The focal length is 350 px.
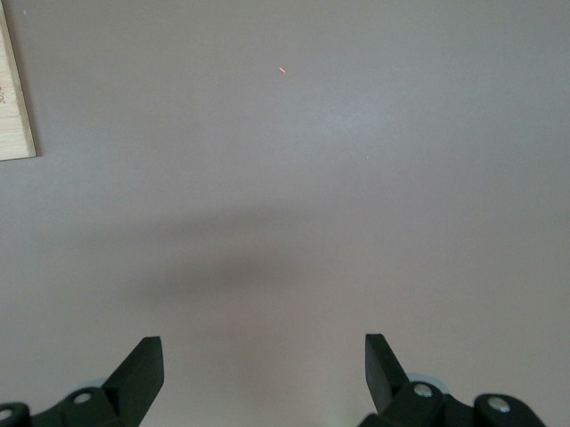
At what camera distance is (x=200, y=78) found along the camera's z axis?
0.540 meters

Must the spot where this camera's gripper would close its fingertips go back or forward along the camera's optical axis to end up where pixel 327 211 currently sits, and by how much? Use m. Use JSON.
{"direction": "forward", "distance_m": 0.407}

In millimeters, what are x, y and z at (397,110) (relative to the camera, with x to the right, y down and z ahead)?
(175, -165, 544)

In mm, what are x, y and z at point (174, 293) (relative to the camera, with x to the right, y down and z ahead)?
(-196, 136, 595)

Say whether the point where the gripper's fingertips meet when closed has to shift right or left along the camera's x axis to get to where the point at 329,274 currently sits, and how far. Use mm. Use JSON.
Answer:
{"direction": "right", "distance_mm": 82}

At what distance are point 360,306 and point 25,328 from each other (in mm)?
595

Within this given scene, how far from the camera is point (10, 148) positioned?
0.544m

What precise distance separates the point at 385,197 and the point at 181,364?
46.3cm

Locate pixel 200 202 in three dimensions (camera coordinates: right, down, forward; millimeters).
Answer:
(-143, -21, 571)

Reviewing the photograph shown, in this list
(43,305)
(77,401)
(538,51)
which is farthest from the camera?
(43,305)

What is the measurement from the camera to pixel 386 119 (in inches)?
21.51

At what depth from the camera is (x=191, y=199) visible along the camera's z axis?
0.570 m

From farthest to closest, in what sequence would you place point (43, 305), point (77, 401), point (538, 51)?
point (43, 305) > point (538, 51) > point (77, 401)

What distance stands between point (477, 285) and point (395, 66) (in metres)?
0.390

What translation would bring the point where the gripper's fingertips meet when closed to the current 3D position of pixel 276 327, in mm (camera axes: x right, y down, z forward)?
(-8, 138, 440)

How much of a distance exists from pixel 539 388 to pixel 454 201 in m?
0.383

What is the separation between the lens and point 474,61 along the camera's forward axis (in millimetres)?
531

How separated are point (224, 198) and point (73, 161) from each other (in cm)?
25.6

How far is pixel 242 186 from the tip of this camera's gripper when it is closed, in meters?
0.420

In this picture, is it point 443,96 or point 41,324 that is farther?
point 41,324

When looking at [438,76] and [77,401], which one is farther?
[438,76]

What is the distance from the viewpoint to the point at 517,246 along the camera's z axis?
0.576 metres

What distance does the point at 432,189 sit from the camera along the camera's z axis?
1.846 ft

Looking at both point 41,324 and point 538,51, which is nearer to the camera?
point 538,51

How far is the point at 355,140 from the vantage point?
1.811ft

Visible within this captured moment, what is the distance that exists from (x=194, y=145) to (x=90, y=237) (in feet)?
0.785

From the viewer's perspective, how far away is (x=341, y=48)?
20.89 inches
